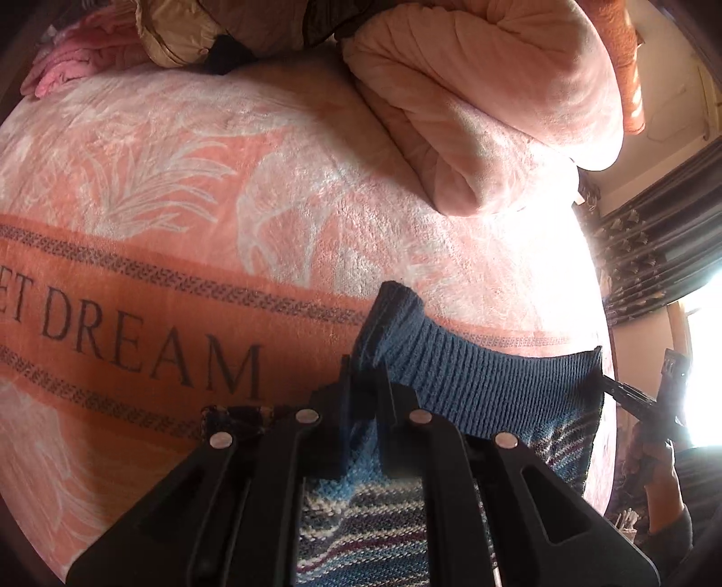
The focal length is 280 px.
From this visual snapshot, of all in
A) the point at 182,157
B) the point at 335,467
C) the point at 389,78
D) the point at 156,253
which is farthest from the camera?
the point at 389,78

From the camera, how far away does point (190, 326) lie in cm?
17.1

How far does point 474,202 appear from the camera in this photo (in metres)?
0.30

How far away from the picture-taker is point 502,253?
394mm

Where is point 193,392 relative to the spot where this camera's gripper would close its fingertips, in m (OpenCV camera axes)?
(-0.117, 0.032, 0.028)

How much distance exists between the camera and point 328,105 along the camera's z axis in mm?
317

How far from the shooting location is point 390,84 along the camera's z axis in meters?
0.30

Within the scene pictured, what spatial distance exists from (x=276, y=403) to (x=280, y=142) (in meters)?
0.26

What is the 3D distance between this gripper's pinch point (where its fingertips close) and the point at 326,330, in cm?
9.4

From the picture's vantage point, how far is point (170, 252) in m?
0.18

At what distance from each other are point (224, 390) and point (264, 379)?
0.103 feet

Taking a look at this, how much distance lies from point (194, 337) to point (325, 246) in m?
0.14

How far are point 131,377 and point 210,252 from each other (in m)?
0.12

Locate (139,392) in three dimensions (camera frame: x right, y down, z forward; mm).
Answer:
(-156, 67, 138)

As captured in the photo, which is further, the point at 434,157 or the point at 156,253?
the point at 434,157

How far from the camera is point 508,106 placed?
0.727 feet

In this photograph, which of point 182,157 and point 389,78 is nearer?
point 182,157

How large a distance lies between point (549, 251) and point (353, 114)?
48.9 cm

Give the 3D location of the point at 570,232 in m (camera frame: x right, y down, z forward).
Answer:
(0.642, -0.197, 0.664)

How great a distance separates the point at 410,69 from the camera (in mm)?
271

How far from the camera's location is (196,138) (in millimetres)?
213

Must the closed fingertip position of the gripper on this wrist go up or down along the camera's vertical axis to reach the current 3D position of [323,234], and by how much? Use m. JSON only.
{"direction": "up", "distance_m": 0.092}

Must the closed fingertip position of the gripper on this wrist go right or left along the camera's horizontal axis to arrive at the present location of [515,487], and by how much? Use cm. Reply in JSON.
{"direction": "right", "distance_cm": 3.6}

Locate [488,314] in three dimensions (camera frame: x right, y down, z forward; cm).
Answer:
(16.2, 2.3, 33.1)

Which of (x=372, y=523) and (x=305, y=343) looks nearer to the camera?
(x=372, y=523)

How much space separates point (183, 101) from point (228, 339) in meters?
0.29

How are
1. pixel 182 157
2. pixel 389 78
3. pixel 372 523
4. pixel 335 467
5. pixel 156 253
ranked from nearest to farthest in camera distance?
1. pixel 335 467
2. pixel 372 523
3. pixel 156 253
4. pixel 182 157
5. pixel 389 78
